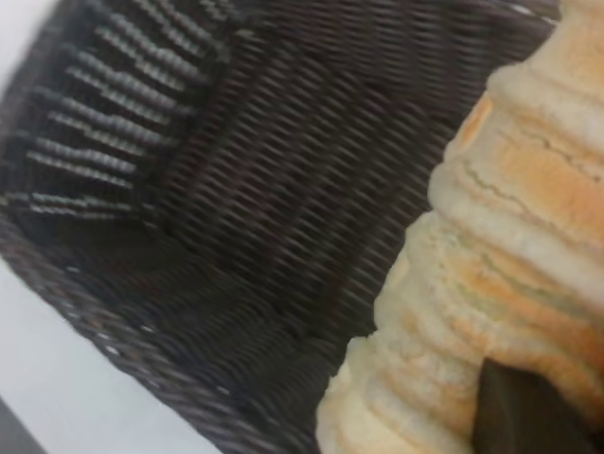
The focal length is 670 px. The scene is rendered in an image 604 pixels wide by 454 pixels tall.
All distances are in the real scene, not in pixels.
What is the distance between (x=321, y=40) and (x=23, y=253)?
181mm

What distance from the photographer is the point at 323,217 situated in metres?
0.349

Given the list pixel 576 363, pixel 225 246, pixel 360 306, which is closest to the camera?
pixel 576 363

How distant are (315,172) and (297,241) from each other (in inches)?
1.52

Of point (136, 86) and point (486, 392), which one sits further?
point (136, 86)

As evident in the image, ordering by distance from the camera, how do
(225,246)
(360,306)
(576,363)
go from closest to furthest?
1. (576,363)
2. (360,306)
3. (225,246)

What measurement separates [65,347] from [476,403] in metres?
0.336

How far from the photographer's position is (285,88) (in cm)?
37.3

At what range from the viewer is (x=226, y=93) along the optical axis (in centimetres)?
38.4

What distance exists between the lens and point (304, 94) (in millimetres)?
368

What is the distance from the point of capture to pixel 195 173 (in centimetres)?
38.1

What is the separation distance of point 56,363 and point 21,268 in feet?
0.449

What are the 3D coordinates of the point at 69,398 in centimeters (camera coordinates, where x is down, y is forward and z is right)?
(9.9, 38.5, -13.4)

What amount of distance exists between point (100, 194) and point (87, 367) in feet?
0.337

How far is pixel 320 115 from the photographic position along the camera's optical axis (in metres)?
0.363

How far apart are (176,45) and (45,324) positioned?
185 millimetres

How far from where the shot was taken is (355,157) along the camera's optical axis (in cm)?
35.0

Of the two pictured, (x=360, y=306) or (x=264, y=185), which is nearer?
(x=360, y=306)

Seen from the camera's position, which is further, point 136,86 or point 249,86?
point 249,86

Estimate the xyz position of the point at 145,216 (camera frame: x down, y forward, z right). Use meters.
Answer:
(-0.006, 0.385, -0.090)

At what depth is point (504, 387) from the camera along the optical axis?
0.099 metres

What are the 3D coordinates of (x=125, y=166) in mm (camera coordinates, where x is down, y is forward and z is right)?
(-33, 366, -96)

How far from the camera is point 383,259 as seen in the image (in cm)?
33.3
